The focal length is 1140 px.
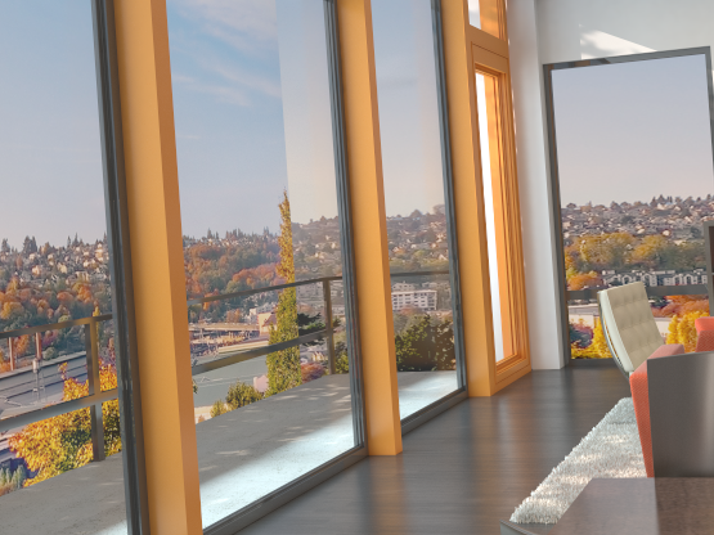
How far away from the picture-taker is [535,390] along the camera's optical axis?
8.46m

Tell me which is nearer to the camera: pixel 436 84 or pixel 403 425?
pixel 403 425

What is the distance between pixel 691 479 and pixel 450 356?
571 centimetres

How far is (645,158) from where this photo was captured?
30.5 feet

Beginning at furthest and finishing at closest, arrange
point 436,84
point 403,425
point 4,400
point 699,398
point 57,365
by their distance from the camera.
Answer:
point 436,84 → point 403,425 → point 57,365 → point 4,400 → point 699,398

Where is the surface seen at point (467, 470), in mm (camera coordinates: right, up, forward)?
(582, -1060, 6008)

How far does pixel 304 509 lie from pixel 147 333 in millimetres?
1417

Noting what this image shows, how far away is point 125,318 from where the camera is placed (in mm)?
4504

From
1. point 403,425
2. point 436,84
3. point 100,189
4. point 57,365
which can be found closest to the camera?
point 57,365

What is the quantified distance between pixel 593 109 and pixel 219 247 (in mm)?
5097

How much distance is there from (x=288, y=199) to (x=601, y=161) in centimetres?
431

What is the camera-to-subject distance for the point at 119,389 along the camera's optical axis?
4489mm

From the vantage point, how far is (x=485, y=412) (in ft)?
25.3

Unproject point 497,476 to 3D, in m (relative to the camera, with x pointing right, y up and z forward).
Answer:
(0.71, -1.06, 5.80)

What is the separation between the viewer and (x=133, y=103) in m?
4.50

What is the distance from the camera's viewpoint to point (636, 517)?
2220mm

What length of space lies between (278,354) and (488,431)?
1.85m

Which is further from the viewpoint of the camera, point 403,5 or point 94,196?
point 403,5

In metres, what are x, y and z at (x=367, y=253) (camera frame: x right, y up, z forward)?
(0.06, 0.08, 6.56)

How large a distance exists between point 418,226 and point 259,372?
8.11 feet

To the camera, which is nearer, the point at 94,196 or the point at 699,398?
the point at 699,398

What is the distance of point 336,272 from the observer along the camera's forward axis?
21.0 feet

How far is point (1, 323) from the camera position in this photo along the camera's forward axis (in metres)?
3.90
